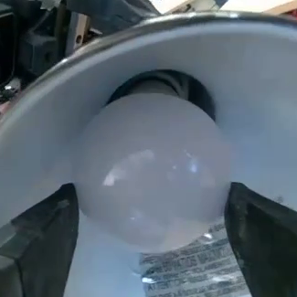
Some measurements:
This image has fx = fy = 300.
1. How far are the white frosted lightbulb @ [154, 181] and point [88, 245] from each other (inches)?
2.5 inches
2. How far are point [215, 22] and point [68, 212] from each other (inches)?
2.5 inches
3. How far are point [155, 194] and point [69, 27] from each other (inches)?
4.6 inches
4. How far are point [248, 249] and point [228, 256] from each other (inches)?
2.0 inches
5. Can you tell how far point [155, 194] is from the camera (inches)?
3.8 inches
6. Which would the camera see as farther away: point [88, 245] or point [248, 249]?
point [88, 245]
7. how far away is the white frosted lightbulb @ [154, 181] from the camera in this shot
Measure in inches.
3.7 inches
